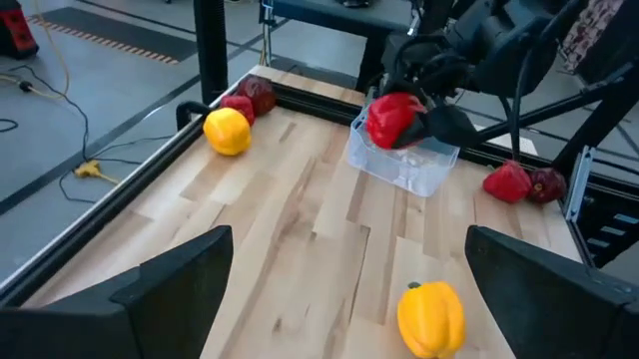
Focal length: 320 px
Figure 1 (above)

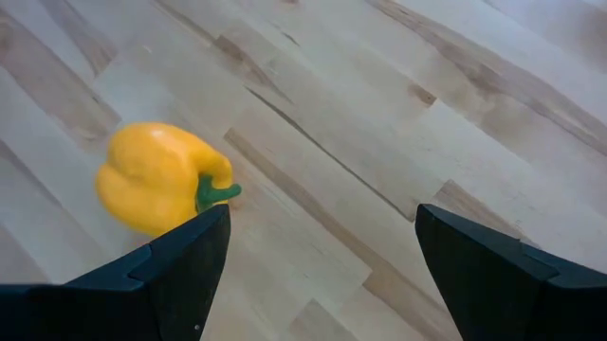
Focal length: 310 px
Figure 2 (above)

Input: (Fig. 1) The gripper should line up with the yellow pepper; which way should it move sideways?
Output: right
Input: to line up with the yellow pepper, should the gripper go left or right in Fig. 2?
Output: left
